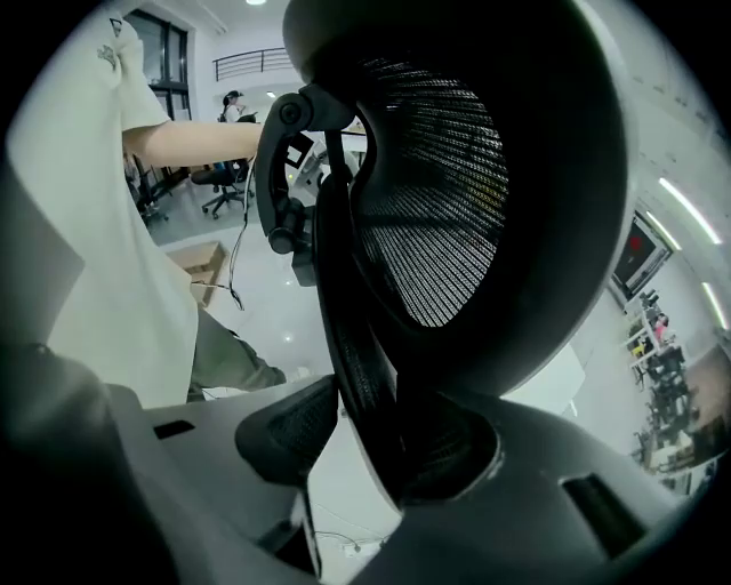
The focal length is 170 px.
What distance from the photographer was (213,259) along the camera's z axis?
1256 mm

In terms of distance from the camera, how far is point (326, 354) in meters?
1.144

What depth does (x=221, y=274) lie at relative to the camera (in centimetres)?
132.8

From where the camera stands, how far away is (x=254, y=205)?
1782mm

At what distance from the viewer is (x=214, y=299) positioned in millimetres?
1179
